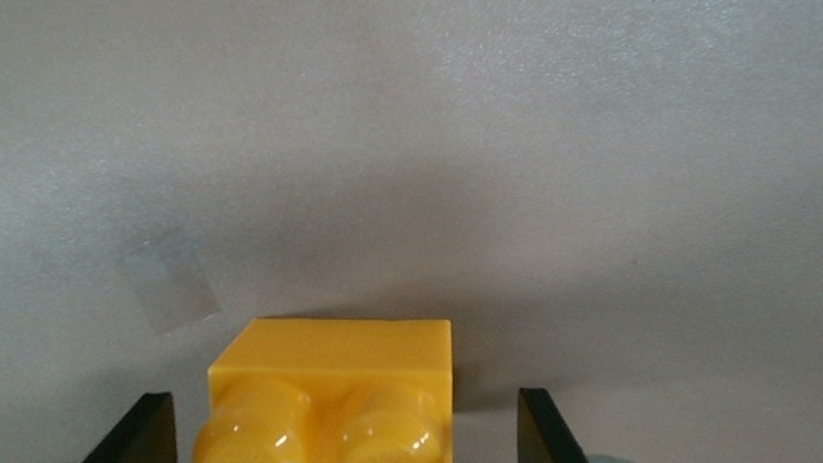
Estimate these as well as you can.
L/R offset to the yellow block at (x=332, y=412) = 0.3 cm left.
